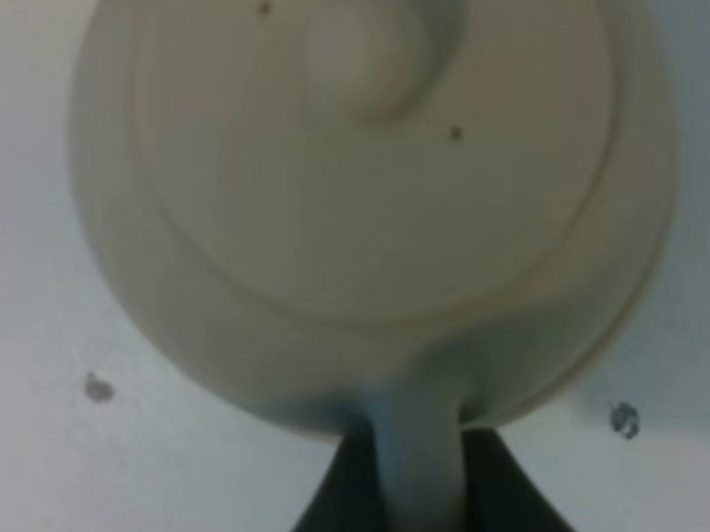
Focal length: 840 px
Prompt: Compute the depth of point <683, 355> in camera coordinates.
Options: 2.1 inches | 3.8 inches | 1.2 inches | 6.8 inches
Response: 6.8 inches

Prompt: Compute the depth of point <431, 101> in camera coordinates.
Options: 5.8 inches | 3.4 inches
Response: 5.8 inches

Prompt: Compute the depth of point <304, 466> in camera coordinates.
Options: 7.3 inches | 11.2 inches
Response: 7.3 inches

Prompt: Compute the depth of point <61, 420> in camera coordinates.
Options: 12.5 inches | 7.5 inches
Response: 7.5 inches

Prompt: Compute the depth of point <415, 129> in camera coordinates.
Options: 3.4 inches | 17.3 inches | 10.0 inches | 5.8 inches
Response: 5.8 inches

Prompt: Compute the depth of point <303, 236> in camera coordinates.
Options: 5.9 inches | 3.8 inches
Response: 5.9 inches

